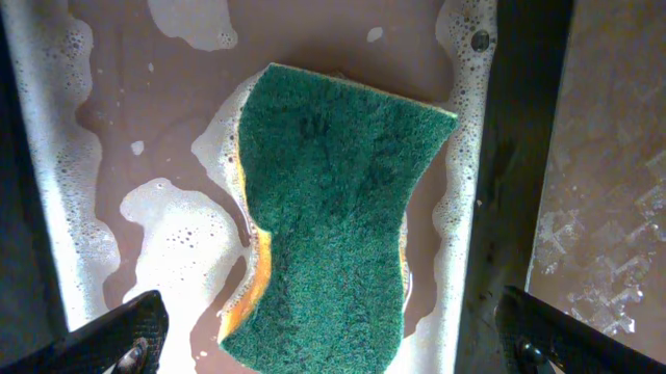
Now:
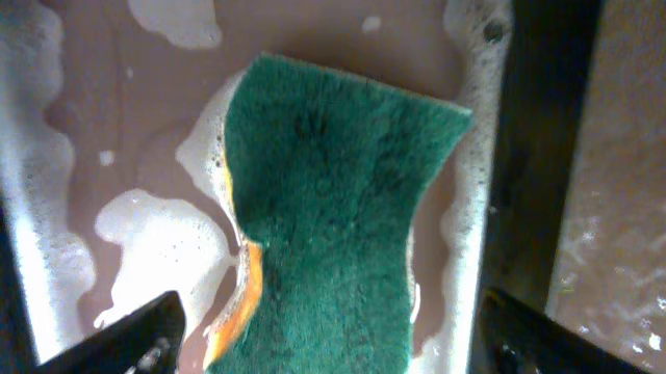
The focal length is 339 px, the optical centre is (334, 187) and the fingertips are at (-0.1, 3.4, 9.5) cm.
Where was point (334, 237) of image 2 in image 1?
[335, 226]
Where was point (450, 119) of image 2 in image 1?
[437, 122]
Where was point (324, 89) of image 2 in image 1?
[326, 96]
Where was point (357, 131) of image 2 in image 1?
[355, 132]
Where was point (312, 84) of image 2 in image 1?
[316, 91]
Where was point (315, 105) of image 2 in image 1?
[318, 109]
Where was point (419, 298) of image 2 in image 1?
[412, 282]
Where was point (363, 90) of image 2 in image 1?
[361, 97]
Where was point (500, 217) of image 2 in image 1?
[485, 210]
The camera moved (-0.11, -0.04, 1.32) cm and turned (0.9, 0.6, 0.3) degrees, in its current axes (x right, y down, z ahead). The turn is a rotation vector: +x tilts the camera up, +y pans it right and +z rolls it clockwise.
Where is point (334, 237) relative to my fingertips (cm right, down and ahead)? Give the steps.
In image 1: (335, 226)
Lens distortion: small
With the camera's turn undone = (335, 226) rotated by (-0.9, -0.6, -0.3) degrees = (332, 231)
Parallax in y = 231 − 237 = -6 px, too small to triangulate
Estimated depth ≈ 10.3 cm
Right of the camera = (x − centre x) × depth ÷ focal length = (334 − 334) × 10.3 ÷ 339 = 0.0 cm
Down from the camera = (y − centre y) × depth ÷ focal length = (237 − 187) × 10.3 ÷ 339 = 1.5 cm
From the fingertips = (right, down, depth) − fingertips = (0.0, 1.5, 10.3) − (-0.1, 3.4, 9.5) = (0.1, -1.9, 0.8) cm
Between the fingers? no
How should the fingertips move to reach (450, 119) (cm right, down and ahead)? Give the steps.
In image 1: (437, 122)
Lens distortion: small
With the camera's turn undone = (437, 122) rotated by (-0.9, -0.6, -0.3) degrees = (433, 127)
Parallax in x = 433 − 450 = -17 px
Pixels from centre = 433 − 334 = 99 px
Depth = (focal length × move right − pixels from centre × move ahead) ÷ parallax = (339 × (-0.11) − 99 × 1.32) ÷ (-17) = (-37.29 − 130.68) ÷ (-17) = -167.97 ÷ (-17) = 9.9 cm
Right of the camera = (x − centre x) × depth ÷ focal length = (450 − 334) × 9.9 ÷ 339 = 3.4 cm
Down from the camera = (y − centre y) × depth ÷ focal length = (119 − 187) × 9.9 ÷ 339 = -2.0 cm
From the fingertips = (right, down, depth) − fingertips = (3.4, -2.0, 9.9) − (-0.1, 3.4, 9.5) = (3.5, -5.4, 0.4) cm
Between the fingers? no
